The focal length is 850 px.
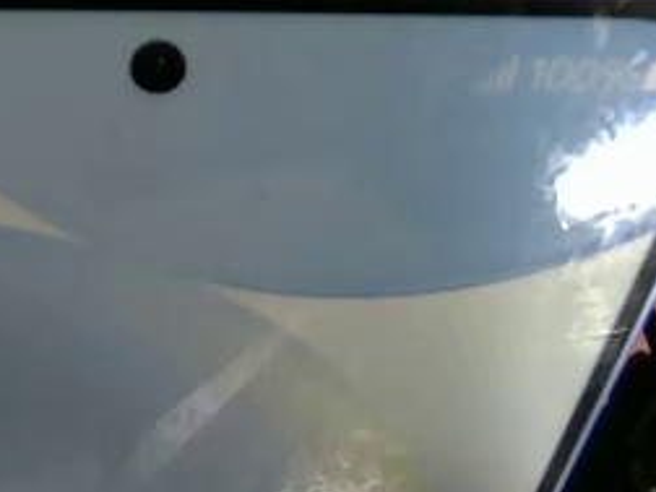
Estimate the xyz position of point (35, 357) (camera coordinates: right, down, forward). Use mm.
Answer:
(-24, 9, 66)

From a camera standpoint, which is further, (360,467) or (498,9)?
(360,467)

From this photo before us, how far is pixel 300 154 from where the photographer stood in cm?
6.2

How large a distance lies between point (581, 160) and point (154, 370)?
0.119 feet

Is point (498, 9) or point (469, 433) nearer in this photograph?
point (498, 9)

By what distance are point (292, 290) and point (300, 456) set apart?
0.019m

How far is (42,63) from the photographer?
0.176 feet

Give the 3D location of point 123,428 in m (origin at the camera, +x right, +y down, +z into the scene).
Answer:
(-0.018, 0.016, 0.072)

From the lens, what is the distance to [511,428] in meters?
0.081

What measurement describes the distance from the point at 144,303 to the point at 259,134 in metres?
0.016

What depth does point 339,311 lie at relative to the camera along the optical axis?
70 mm

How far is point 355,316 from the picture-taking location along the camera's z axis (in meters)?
0.070

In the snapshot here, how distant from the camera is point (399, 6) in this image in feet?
0.189

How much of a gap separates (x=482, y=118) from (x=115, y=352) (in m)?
0.033

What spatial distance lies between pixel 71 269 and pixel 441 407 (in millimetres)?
35

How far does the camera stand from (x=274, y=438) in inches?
3.00

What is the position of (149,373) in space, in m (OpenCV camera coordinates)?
(-0.015, 0.011, 0.069)

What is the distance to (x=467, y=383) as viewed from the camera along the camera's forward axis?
77 mm

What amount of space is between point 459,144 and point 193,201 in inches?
0.76

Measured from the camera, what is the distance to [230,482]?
7.8 cm
